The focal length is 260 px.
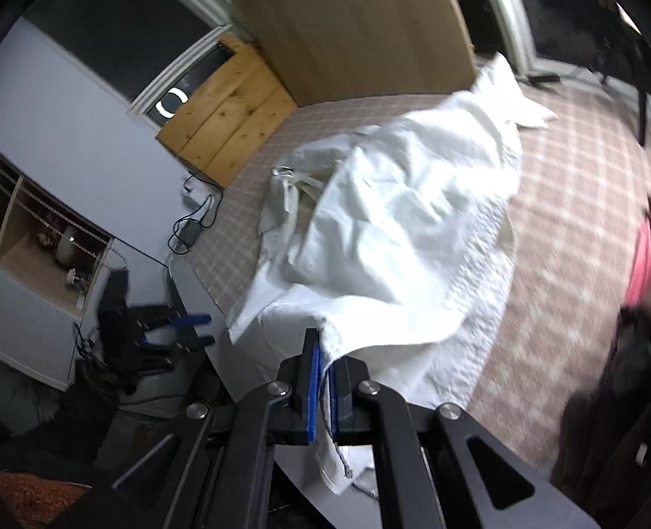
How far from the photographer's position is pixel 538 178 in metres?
0.226

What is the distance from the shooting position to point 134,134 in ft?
1.807

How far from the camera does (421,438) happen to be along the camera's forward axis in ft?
0.202

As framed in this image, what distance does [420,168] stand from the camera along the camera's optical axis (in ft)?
0.883

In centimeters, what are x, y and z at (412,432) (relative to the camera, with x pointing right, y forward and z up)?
(2.3, 5.6, -4.3)

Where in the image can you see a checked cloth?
(579, 188)

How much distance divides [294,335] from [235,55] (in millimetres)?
852

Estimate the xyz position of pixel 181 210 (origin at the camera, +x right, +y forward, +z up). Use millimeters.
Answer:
(-446, 722, 169)

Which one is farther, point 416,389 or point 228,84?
point 228,84

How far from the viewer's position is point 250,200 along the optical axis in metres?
0.583

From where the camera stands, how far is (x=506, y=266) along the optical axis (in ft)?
0.709

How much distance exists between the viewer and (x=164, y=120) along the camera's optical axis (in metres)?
0.599

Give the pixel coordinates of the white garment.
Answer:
(408, 221)

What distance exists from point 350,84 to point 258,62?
33.8 cm

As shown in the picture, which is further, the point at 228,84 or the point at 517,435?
the point at 228,84

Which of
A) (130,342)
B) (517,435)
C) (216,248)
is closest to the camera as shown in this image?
(517,435)

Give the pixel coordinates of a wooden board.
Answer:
[232, 109]

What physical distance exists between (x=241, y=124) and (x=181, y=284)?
0.494 metres

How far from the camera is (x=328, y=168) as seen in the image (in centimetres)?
40.9

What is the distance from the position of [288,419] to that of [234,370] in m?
0.330
